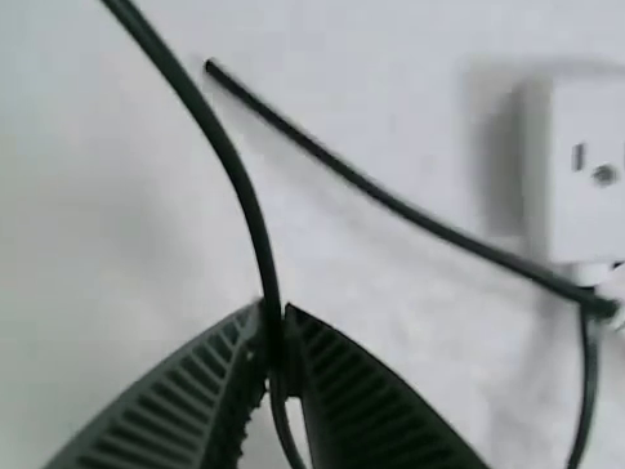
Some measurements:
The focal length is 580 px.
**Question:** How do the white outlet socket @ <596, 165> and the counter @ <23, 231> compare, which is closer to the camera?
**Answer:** the white outlet socket

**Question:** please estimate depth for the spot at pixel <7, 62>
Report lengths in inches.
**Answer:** approx. 6 inches

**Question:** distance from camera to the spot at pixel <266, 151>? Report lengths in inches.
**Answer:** approx. 6 inches

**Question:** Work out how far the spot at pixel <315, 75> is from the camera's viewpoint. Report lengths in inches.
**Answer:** approx. 6 inches

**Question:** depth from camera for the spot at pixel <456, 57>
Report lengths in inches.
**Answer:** approx. 6 inches

